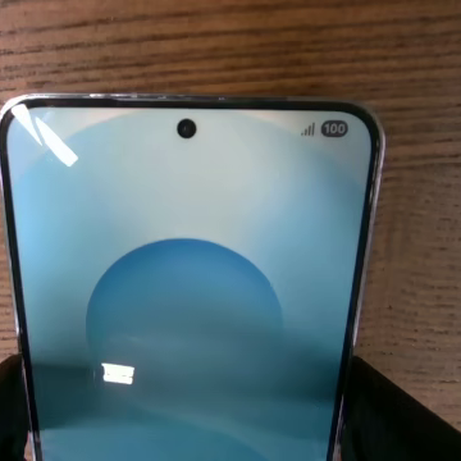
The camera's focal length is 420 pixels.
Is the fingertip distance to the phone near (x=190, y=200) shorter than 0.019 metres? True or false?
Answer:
false
